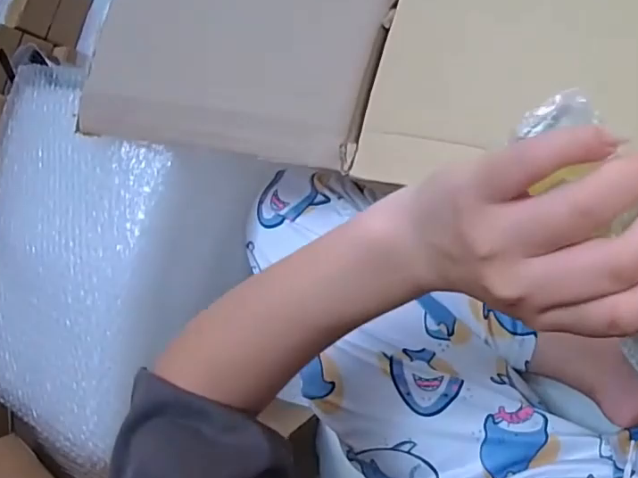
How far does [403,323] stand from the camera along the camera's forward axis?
1.418 ft

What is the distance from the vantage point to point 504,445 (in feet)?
1.352

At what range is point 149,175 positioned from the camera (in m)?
0.412

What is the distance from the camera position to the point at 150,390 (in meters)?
0.306

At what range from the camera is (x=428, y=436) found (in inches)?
16.65
